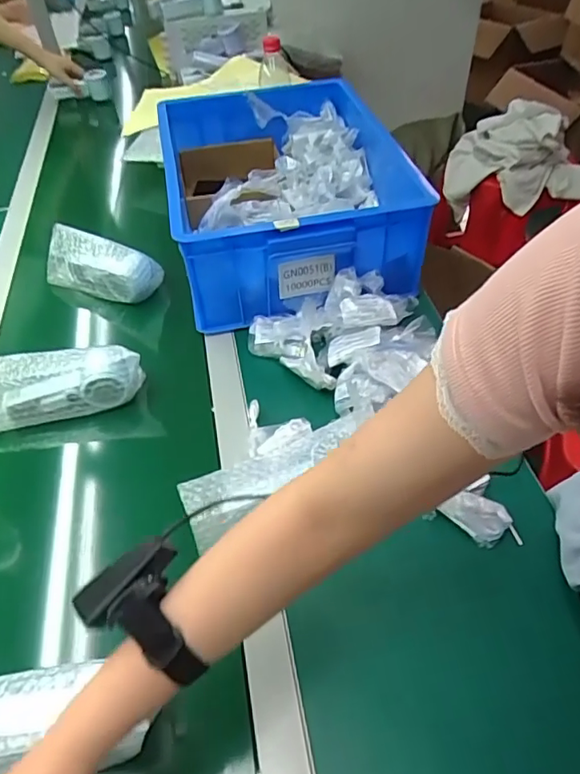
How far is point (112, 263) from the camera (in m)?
0.82
